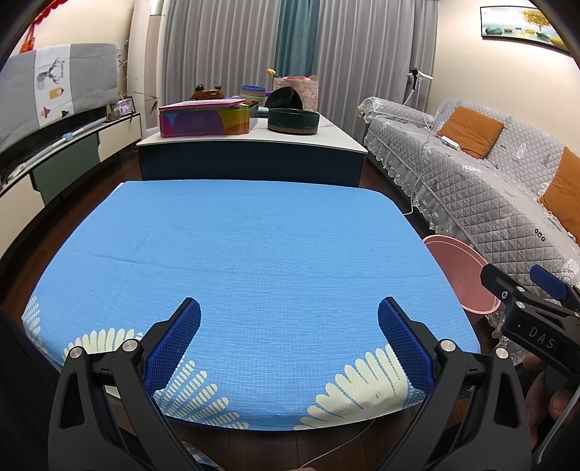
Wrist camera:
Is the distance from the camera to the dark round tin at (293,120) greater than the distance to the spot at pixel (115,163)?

No

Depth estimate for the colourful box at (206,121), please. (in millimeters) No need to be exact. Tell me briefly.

Around 464 millimetres.

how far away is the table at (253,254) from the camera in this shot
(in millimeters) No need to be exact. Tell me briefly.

Roughly 322 millimetres from the viewpoint.

